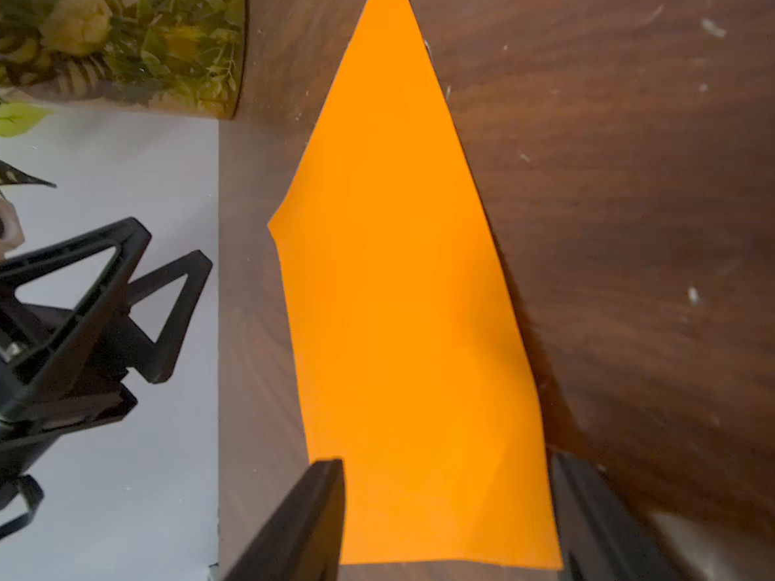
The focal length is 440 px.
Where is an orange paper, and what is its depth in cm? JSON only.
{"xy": [416, 385], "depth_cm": 15.1}
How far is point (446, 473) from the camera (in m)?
0.136
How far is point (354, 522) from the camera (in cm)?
19.1
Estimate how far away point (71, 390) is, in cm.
21.2
